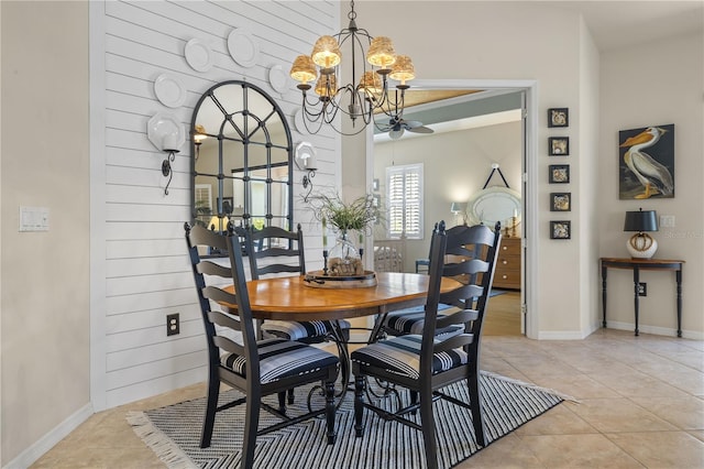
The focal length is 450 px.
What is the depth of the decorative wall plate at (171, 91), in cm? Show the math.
Endpoints: (169, 74), (169, 108)
Real size ≈ 21.3 cm
Apparent size = 108 - 74 = 34 px
Depth = focal length × real size / apparent size = 450 × 21.3 / 34 = 281.9 cm
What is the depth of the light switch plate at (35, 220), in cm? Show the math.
Endpoints: (19, 219), (49, 219)
Real size ≈ 13.4 cm
Apparent size = 49 - 19 = 30 px
Depth = focal length × real size / apparent size = 450 × 13.4 / 30 = 201.0 cm
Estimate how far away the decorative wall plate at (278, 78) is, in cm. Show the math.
Endpoints: (276, 64), (279, 93)
Real size ≈ 22.0 cm
Apparent size = √((279 - 276)² + (93 - 64)²) = 29 px
Depth = focal length × real size / apparent size = 450 × 22.0 / 29 = 341.4 cm
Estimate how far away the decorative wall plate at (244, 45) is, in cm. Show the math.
Endpoints: (243, 28), (243, 67)
Real size ≈ 27.6 cm
Apparent size = 67 - 28 = 39 px
Depth = focal length × real size / apparent size = 450 × 27.6 / 39 = 318.5 cm
